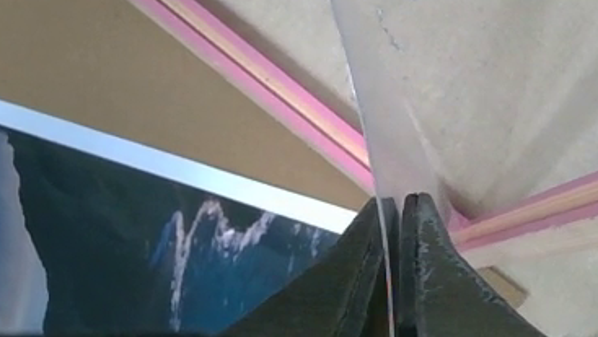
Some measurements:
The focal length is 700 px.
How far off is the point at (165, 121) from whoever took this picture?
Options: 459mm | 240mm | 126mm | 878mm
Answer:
459mm
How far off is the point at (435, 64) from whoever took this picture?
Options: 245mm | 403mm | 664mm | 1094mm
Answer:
403mm
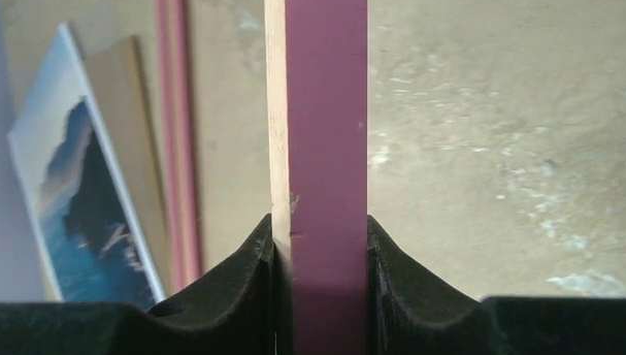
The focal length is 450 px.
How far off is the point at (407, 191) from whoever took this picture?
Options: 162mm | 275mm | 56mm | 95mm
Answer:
275mm
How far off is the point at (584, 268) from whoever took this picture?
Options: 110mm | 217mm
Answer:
217mm
